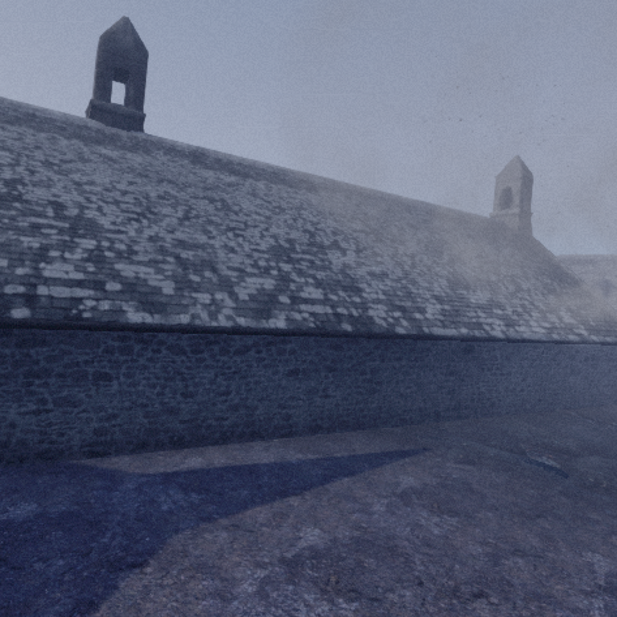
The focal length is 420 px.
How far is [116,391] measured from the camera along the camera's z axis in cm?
881

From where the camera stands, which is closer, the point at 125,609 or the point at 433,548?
the point at 125,609

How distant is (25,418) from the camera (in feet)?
26.0

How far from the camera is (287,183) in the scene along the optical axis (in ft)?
56.7

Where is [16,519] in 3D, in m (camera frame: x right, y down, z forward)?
(-4.55, 3.27, 6.34)

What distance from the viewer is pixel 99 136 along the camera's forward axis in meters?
13.4

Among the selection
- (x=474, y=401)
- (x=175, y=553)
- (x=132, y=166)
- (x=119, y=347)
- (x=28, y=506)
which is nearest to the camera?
(x=175, y=553)

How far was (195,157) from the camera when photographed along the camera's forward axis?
50.1 feet

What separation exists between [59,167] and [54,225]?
111 inches

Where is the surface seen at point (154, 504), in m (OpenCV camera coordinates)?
(-2.71, 3.39, 7.31)

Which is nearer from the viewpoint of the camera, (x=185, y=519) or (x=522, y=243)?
(x=185, y=519)

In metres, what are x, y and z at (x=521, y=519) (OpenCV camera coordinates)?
(3.98, 3.97, 8.54)

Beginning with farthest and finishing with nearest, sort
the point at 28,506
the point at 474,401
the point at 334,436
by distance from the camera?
the point at 474,401 > the point at 334,436 > the point at 28,506

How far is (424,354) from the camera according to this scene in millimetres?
13861

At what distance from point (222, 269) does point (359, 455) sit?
5.97m

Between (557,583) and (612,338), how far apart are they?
56.4 ft

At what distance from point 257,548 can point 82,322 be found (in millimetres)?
5295

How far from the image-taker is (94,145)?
13.0 meters

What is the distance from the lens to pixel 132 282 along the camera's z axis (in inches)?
372

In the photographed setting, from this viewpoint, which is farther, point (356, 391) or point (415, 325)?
point (415, 325)

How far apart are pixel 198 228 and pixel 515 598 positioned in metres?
10.7

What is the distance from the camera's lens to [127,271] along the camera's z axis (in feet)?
31.5

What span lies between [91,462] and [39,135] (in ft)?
32.7
